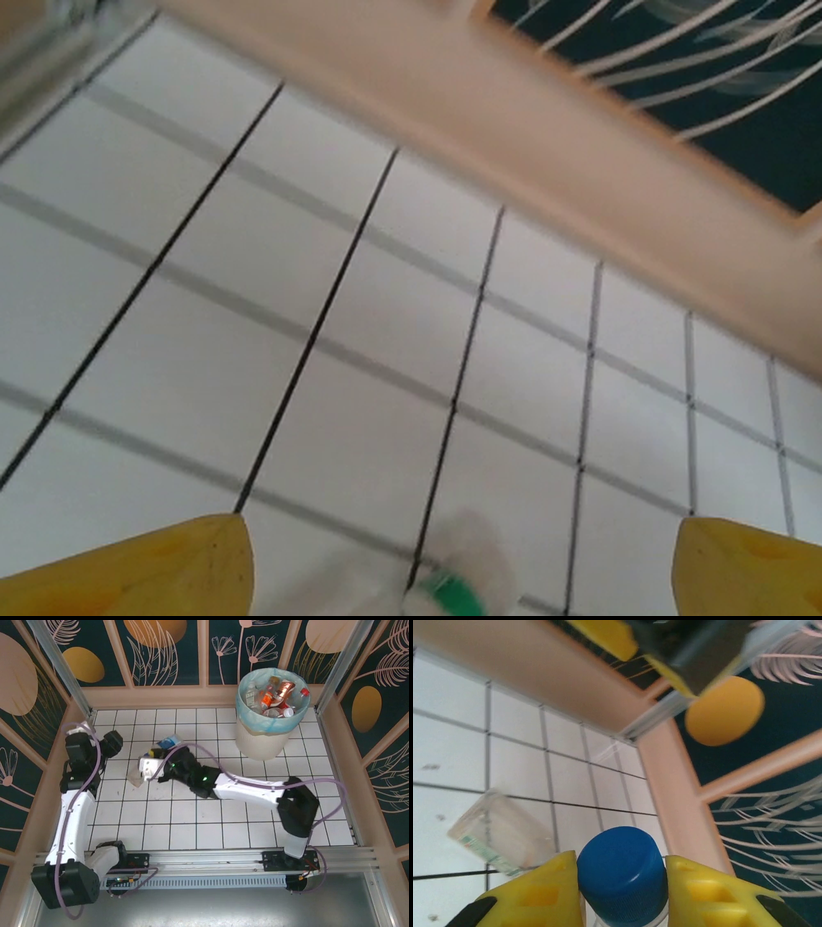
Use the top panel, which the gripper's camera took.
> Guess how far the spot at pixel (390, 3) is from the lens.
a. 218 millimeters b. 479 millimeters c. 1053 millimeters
b
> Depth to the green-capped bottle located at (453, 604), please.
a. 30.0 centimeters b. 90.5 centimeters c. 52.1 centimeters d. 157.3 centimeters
a
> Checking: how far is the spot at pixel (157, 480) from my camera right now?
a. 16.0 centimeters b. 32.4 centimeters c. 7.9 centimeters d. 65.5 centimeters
b
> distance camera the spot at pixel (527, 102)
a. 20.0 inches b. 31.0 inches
a
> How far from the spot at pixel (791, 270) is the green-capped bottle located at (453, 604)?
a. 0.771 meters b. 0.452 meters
b
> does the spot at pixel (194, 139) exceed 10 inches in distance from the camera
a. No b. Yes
b
